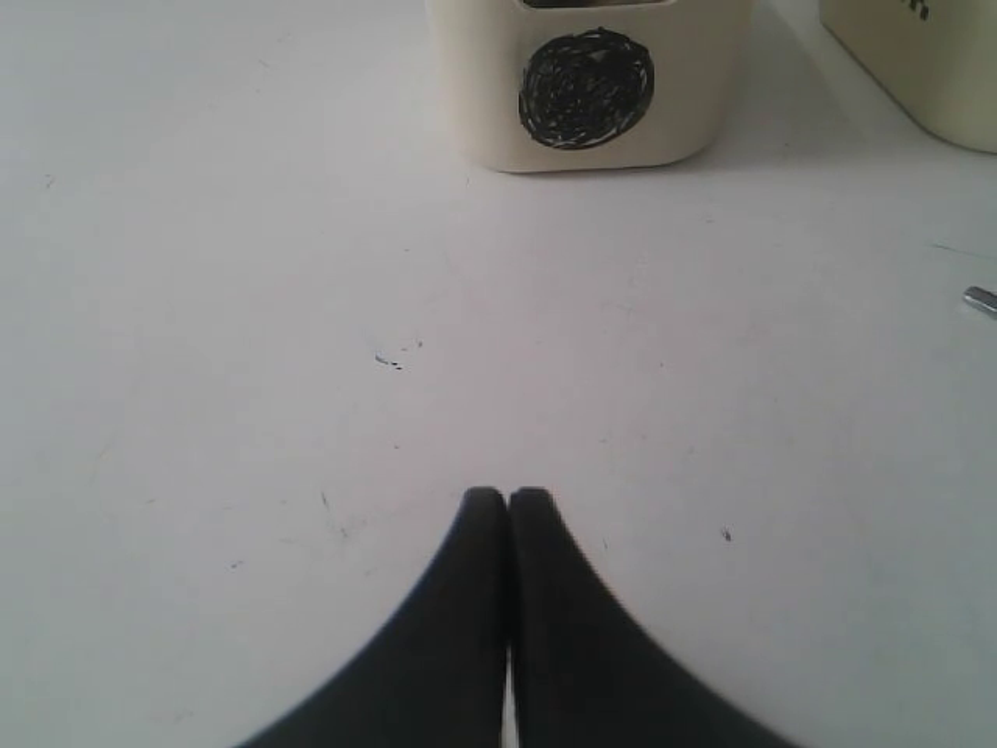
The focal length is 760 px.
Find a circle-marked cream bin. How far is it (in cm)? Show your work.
Pixel: (594, 86)
Edge pixels: (443, 85), (731, 85)
Apparent span = 731 − 443 = 288 px
Real span ≈ 15.1 cm
Depth = focal length × real span ÷ apparent span = 760 × 15.1 ÷ 288 = 39.8 cm
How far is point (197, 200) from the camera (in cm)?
42.4
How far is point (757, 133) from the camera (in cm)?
45.2
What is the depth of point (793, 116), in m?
0.465
